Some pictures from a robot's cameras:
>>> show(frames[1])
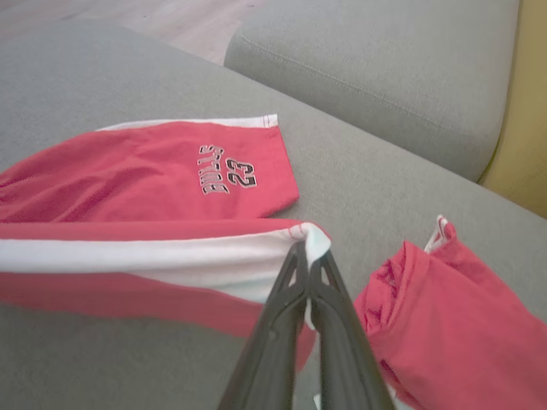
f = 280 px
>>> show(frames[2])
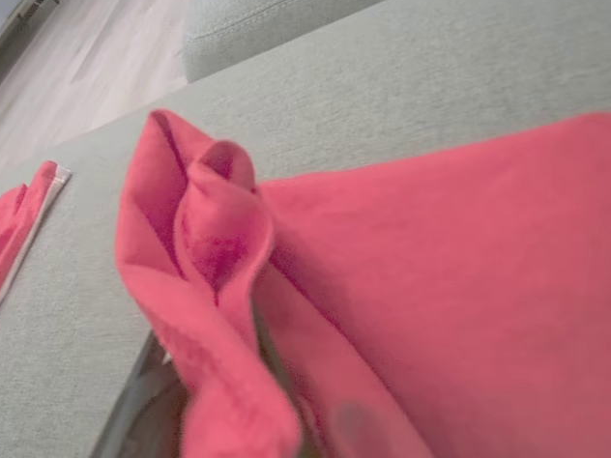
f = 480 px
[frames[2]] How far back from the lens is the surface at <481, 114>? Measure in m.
0.198 metres.
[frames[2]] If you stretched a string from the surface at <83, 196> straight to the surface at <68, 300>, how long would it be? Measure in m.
0.097 metres.
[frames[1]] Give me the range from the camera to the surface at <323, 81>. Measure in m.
0.526 metres.
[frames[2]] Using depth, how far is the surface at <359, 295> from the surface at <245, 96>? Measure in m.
0.200 metres.
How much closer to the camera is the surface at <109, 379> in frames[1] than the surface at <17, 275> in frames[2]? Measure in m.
0.065 metres.
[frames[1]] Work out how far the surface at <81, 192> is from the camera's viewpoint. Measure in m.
0.279 metres.
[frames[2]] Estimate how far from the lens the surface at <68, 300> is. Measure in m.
0.240 metres.
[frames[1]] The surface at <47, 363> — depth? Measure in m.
0.229 metres.
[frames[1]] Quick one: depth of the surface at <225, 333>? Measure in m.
0.234 metres.
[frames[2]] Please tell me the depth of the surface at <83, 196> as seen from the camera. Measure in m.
0.311 metres.
